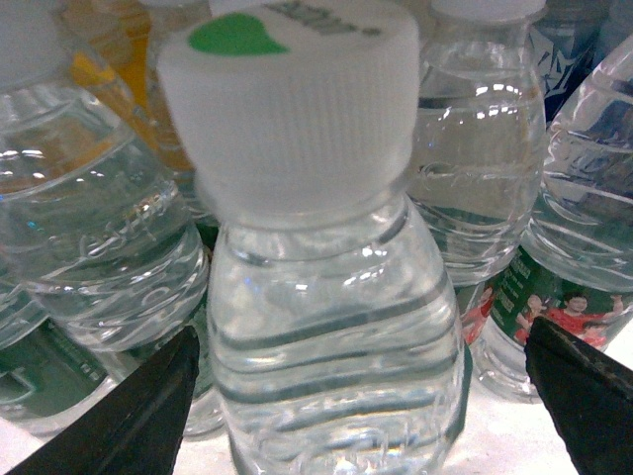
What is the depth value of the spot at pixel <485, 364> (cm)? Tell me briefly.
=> Estimated at 22.6 cm.
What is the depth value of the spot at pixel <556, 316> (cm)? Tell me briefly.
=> Estimated at 17.2 cm.
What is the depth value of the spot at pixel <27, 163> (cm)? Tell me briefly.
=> Estimated at 11.4 cm.
